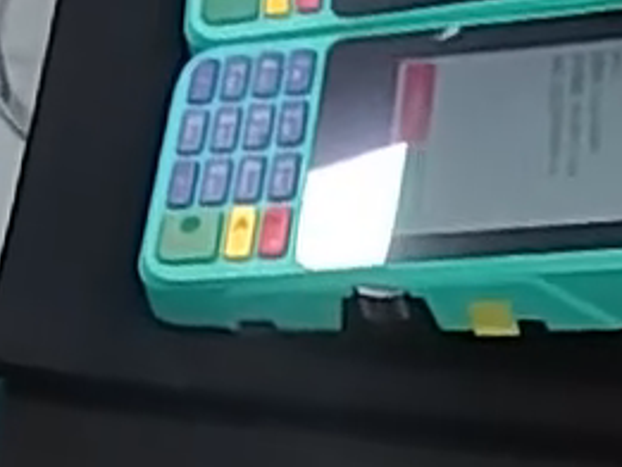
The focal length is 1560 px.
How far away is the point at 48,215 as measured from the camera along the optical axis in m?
0.37

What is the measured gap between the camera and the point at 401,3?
379 mm

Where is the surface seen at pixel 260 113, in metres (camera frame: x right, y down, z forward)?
(-0.012, -0.028, 0.372)

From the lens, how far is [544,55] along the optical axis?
0.37 m

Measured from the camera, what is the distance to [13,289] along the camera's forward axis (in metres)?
0.36

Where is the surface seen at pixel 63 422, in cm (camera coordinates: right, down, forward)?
(-5.9, 4.5, 36.7)

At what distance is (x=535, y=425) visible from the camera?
36.6 centimetres

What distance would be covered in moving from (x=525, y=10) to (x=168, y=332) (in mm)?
113

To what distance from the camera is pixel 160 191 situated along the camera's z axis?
0.37 m

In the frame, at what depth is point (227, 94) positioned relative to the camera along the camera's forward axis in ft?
1.24

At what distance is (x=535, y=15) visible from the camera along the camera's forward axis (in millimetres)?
370

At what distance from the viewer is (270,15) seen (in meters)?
0.39

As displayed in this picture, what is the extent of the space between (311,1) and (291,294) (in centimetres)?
8.3

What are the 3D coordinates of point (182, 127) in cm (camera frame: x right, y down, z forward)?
(-3.1, -2.5, 37.7)

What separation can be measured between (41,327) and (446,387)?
0.10m

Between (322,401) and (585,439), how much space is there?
6.2 centimetres
